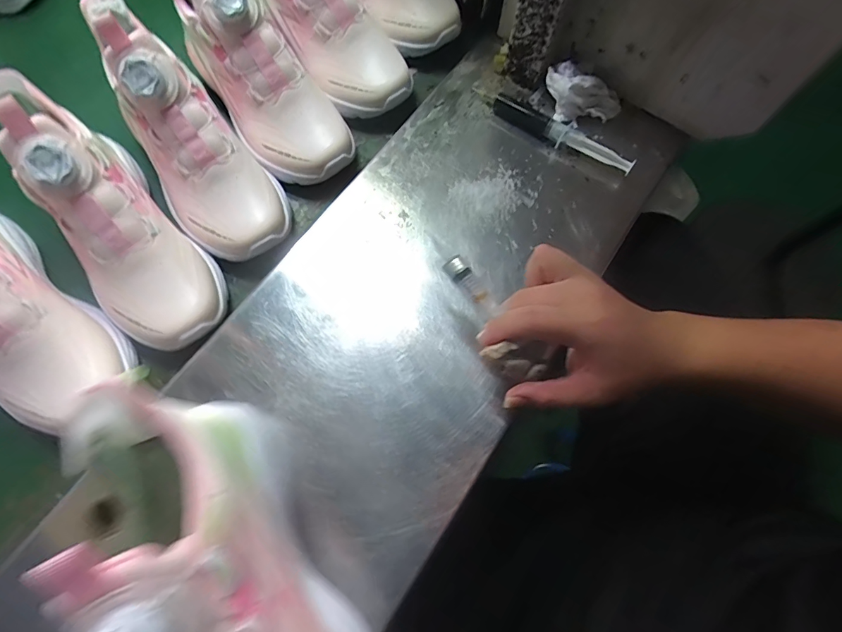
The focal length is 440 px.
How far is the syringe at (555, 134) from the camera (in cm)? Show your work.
Endpoints: (492, 102), (631, 169)
True size ≈ 15.1 cm
Size in the image = √((631 - 492)² + (169 - 102)²) = 154 px
Distance = focal length × true size / size in the image = 440 × 15.1 / 154 = 43.1 cm
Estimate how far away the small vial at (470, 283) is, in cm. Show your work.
Endpoints: (448, 260), (496, 312)
True size ≈ 5.1 cm
Size in the image = √((496 - 448)² + (312 - 260)²) = 71 px
Distance = focal length × true size / size in the image = 440 × 5.1 / 71 = 31.6 cm
